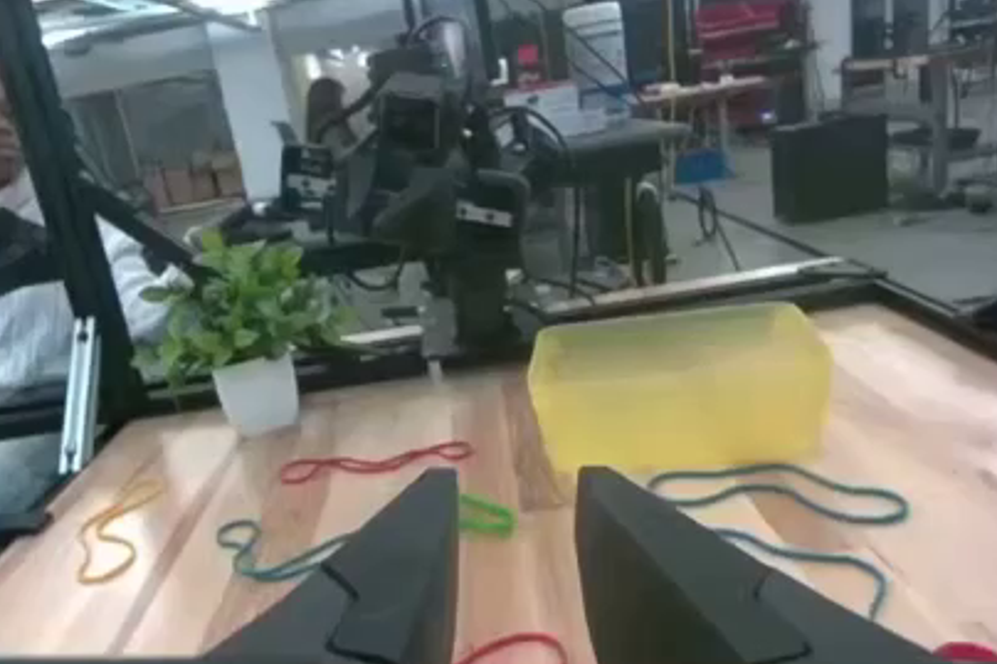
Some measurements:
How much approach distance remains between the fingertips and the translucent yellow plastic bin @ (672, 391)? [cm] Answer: 36.1 centimeters.
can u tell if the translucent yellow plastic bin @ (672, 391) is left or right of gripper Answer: Right.
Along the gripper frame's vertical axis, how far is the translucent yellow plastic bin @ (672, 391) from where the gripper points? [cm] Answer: Down 13.5 centimeters.
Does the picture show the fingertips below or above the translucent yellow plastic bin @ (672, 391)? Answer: Below.
